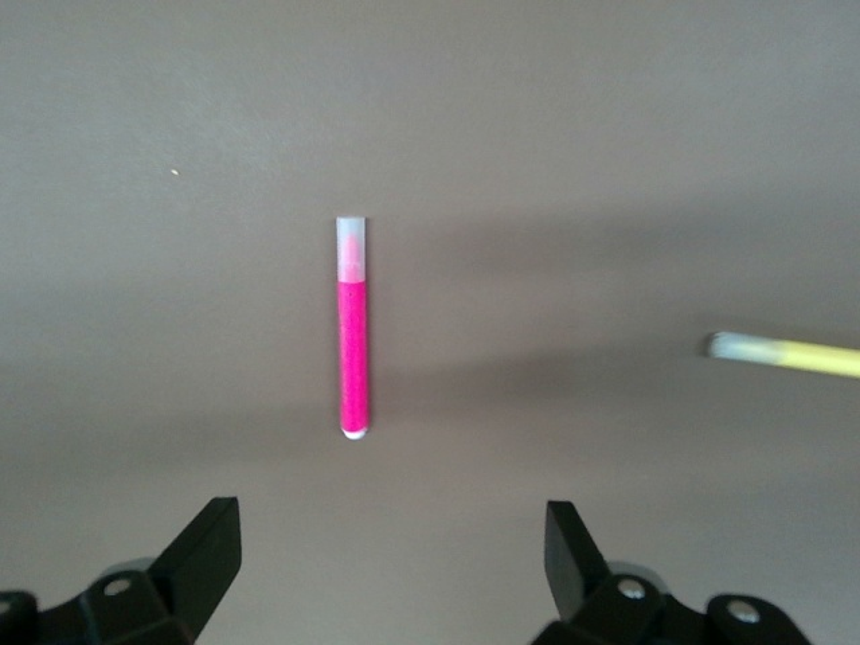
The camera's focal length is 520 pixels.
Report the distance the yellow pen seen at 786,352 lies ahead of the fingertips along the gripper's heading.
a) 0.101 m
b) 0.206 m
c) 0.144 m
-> c) 0.144 m
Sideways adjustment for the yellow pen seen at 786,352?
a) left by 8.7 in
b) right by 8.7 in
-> b) right by 8.7 in
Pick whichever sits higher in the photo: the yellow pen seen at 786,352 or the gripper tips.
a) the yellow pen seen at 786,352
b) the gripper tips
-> a) the yellow pen seen at 786,352
